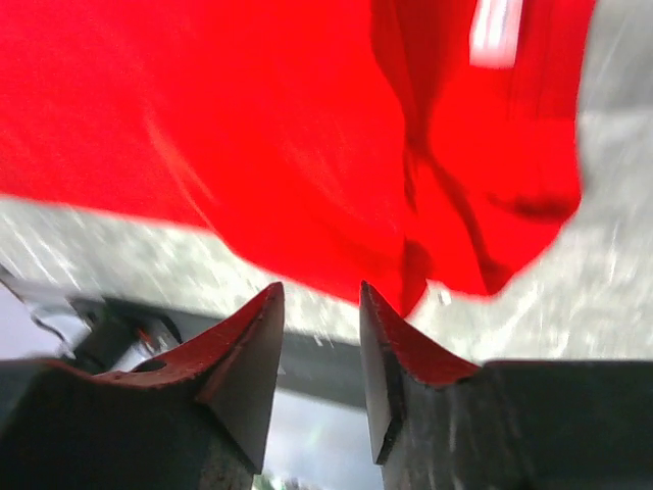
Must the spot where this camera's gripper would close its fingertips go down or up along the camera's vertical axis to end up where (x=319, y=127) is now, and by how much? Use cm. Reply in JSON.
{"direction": "up", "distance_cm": 7.9}

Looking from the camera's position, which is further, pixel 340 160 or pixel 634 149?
pixel 340 160

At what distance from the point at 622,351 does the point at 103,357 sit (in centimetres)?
52.6

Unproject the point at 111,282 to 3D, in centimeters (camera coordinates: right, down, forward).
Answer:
(-27.0, 4.8, 48.3)

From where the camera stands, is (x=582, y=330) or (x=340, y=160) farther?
(x=582, y=330)

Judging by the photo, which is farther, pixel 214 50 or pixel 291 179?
pixel 291 179

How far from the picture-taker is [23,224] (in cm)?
47.4

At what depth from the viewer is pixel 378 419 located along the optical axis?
9.5cm

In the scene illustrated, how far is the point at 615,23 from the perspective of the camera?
5.63 inches

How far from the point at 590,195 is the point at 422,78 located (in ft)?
0.317

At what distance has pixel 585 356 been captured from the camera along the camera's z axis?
0.257 meters

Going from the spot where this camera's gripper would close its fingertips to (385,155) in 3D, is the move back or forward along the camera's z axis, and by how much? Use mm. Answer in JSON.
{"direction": "forward", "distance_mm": 53}

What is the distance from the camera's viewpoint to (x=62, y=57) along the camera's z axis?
25.6 centimetres

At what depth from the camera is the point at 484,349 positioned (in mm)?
292

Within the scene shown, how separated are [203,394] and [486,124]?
16.6cm

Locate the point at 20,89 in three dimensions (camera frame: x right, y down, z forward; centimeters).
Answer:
(-23.4, -11.5, 29.6)

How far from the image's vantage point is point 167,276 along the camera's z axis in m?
0.413

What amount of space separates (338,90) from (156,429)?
172mm

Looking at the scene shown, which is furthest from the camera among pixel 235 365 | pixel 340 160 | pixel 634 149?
pixel 340 160

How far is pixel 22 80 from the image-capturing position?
288 millimetres

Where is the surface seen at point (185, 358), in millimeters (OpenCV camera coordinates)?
(-30, 23, 80)

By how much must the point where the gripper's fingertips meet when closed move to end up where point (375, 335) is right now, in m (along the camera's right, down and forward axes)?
(0.015, 0.004, -0.052)

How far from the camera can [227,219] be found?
278mm

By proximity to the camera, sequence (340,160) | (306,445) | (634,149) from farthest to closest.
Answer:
(306,445), (340,160), (634,149)

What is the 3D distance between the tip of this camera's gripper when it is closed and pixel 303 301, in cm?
19.9

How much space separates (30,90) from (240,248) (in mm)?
196

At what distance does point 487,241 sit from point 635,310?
0.093 meters
